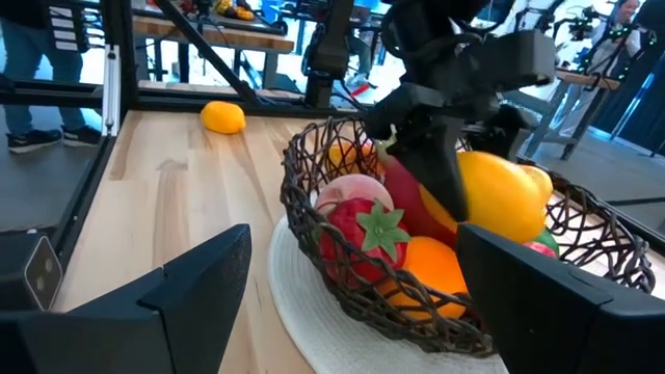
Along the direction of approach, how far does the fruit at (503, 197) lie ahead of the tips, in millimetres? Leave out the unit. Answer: 128
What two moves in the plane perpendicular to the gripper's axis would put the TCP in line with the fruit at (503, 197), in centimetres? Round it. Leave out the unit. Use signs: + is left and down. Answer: [-11, 4]
